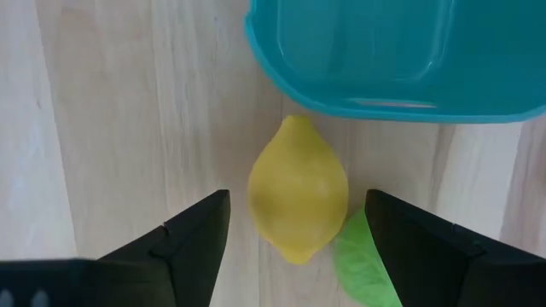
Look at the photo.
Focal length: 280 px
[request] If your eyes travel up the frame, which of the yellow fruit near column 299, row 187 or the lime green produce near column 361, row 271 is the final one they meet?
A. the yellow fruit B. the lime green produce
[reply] A.
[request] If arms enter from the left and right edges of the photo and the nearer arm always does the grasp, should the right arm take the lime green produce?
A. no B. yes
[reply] B.
